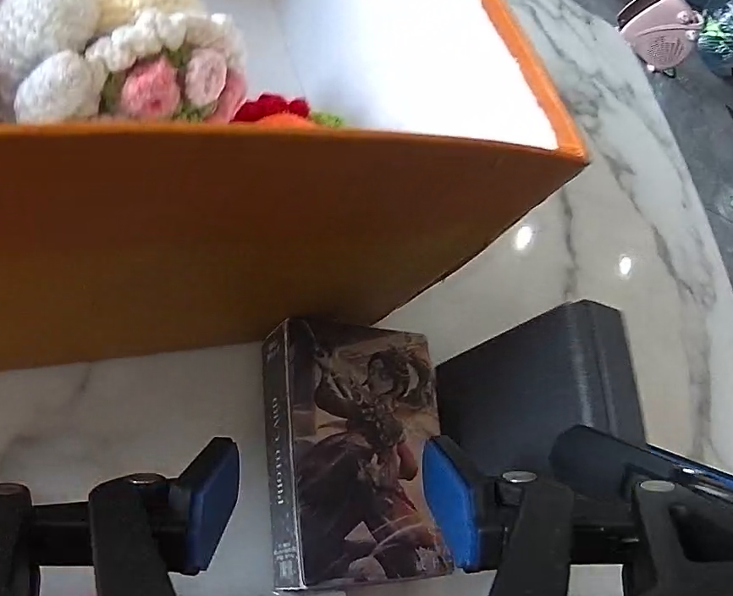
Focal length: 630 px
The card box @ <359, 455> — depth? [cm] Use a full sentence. From the lens, the card box @ <359, 455> is about 19.6 cm away.
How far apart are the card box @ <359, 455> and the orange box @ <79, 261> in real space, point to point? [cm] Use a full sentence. Going straight from the card box @ <359, 455> to the orange box @ <79, 261> covers 10.9 cm.
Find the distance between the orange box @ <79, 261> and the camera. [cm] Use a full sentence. Along the camera's viewing axis, the orange box @ <79, 261> is 12.6 cm out.
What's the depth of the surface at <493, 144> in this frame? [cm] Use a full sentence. The estimated depth of the surface at <493, 144> from the camera is 14.0 cm.
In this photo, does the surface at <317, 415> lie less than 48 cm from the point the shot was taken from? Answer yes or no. Yes
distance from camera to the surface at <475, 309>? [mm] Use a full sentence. The surface at <475, 309> has a depth from the camera of 285 mm.
